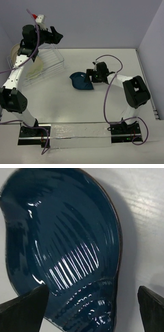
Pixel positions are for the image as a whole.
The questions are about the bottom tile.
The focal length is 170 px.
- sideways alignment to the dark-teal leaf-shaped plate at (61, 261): Left: 4 cm.
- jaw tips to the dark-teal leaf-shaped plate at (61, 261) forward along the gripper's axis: 4 cm.
